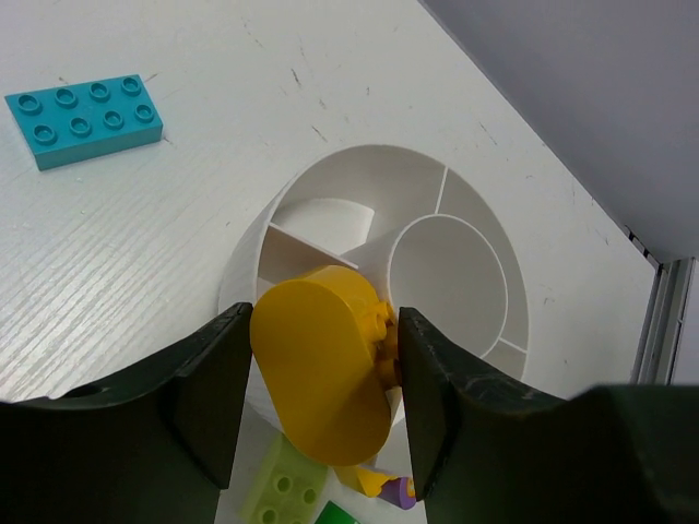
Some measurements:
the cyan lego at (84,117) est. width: 36 millimeters
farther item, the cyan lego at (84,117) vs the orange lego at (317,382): the cyan lego
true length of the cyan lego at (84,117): 63 millimeters
